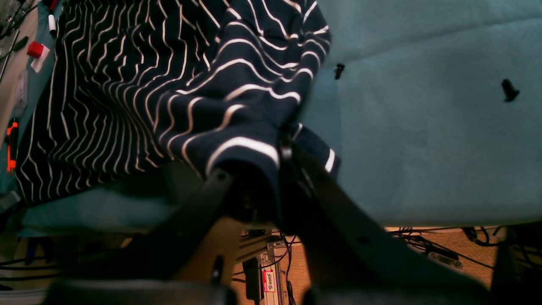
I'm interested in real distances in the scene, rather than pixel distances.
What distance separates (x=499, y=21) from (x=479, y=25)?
0.052 feet

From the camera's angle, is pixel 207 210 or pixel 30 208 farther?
pixel 30 208

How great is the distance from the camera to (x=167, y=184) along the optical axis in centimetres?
32.1

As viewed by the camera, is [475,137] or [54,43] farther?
[54,43]

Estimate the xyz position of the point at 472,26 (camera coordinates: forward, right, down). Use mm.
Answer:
(217, 191, -120)

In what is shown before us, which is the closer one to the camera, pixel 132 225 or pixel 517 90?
pixel 517 90

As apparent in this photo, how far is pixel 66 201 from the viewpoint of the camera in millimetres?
403

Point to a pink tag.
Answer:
[269, 281]

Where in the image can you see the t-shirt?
[169, 84]

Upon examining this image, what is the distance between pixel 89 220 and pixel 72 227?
0.155ft

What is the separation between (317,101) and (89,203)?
395mm

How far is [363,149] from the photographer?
0.228 meters

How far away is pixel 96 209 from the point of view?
1.211ft

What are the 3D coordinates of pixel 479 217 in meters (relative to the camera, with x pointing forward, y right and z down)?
(0.185, 0.168, 0.052)

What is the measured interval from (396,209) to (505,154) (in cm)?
9.5

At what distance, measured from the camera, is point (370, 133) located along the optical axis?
229mm

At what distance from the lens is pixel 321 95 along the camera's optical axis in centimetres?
25.8

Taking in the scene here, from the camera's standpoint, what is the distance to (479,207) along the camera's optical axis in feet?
0.608

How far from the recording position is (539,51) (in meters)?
0.193
